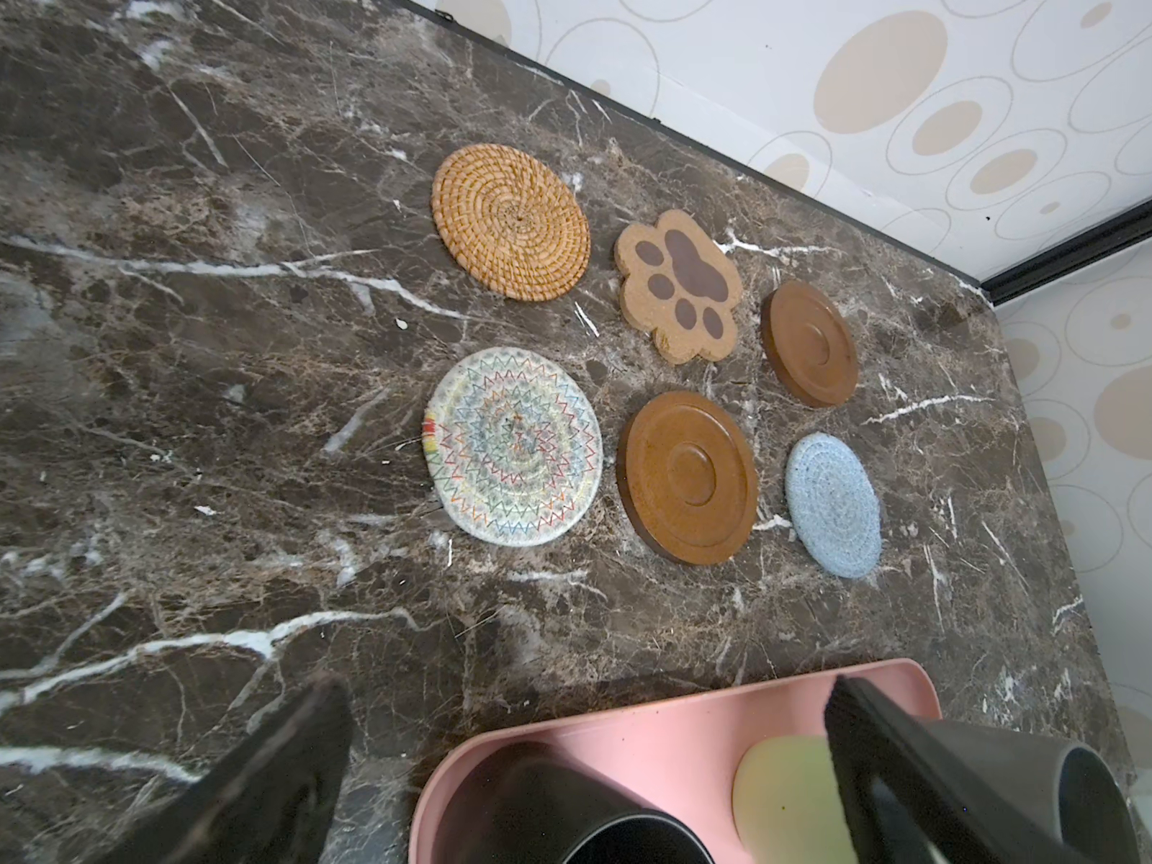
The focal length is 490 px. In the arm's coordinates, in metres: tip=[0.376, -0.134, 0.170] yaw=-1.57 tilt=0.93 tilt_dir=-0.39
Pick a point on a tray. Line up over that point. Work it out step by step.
Tray: pixel (665, 748)
Spot straight below the gripper: (429, 665)
Offset right in the image ≈ 0.131 m
Offset up in the image ≈ -0.043 m
Image right, in the arm's axes = (cos(yaw), sin(yaw)) = (cos(-1.57), sin(-1.57)) = (0.001, -1.000)
Image up, in the arm's axes = (-sin(yaw), cos(yaw)) = (1.000, 0.001)
Move = offset right × image right + offset up × image up = 0.131 × (0.001, -1.000) + (-0.043) × (1.000, 0.001) = (-0.043, -0.131) m
New position = tip + move = (0.376, -0.134) + (-0.043, -0.131) = (0.333, -0.265) m
Length of the move = √((-0.043)² + (-0.131)²) = 0.138 m
Already lined up (within 0.02 m)? 0.138 ≥ 0.02, so no
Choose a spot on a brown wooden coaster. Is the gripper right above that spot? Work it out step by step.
Brown wooden coaster: pixel (685, 466)
Spot straight below the gripper: (429, 665)
Offset right in the image ≈ 0.151 m
Offset up in the image ≈ 0.110 m
Image right, in the arm's axes = (cos(yaw), sin(yaw)) = (cos(-1.57), sin(-1.57)) = (0.001, -1.000)
Image up, in the arm's axes = (-sin(yaw), cos(yaw)) = (1.000, 0.001)
Move = offset right × image right + offset up × image up = 0.151 × (0.001, -1.000) + 0.110 × (1.000, 0.001) = (0.110, -0.151) m
New position = tip + move = (0.376, -0.134) + (0.110, -0.151) = (0.486, -0.285) m
Length of the move = √(0.110² + (-0.151)²) = 0.187 m
Lined up (within 0.02 m)? 0.187 ≥ 0.02, so no
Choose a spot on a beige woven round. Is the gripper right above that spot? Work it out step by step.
Beige woven round: pixel (507, 214)
Spot straight below the gripper: (429, 665)
Offset right in the image ≈ 0.018 m
Offset up in the image ≈ 0.248 m
Image right, in the arm's axes = (cos(yaw), sin(yaw)) = (cos(-1.57), sin(-1.57)) = (0.001, -1.000)
Image up, in the arm's axes = (-sin(yaw), cos(yaw)) = (1.000, 0.001)
Move = offset right × image right + offset up × image up = 0.018 × (0.001, -1.000) + 0.248 × (1.000, 0.001) = (0.248, -0.018) m
New position = tip + move = (0.376, -0.134) + (0.248, -0.018) = (0.624, -0.152) m
Length of the move = √(0.248² + (-0.018)²) = 0.249 m
Lined up (within 0.02 m)? 0.249 ≥ 0.02, so no
